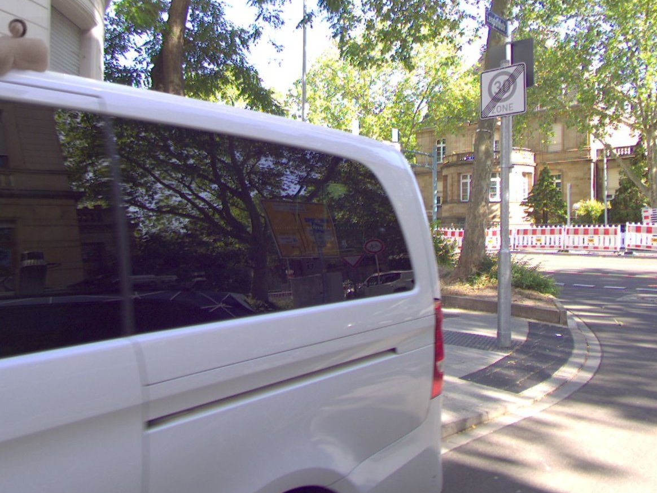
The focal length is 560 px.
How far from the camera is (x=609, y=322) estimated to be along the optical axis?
903cm

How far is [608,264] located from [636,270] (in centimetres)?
204

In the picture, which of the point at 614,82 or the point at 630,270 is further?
the point at 614,82

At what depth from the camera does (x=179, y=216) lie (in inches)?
56.7

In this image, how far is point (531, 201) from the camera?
43079 millimetres

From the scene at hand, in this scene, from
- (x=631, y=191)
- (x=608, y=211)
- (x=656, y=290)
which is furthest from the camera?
(x=608, y=211)

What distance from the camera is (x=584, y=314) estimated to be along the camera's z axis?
30.4 ft

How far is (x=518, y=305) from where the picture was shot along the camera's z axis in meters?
9.47

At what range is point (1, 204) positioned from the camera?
112cm

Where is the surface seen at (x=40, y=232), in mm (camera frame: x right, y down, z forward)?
(-634, -29, 1185)

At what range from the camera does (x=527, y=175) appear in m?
48.9

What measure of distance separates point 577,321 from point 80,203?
8.85 meters

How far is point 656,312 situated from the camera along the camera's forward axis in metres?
10.0

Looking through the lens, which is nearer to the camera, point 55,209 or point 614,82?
point 55,209

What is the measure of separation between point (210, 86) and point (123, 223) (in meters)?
0.43

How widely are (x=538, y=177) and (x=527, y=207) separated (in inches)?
247

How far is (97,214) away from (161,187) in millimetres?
188

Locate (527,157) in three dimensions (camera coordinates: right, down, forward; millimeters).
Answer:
(16334, -7104, 47458)

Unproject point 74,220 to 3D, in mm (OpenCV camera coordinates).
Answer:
(-572, -56, 1217)

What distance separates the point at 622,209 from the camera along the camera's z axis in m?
39.5

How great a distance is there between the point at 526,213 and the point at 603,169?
6.47 meters

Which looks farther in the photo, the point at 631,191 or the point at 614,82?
the point at 631,191

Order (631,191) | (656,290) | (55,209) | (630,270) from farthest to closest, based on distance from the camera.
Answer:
(631,191)
(630,270)
(656,290)
(55,209)
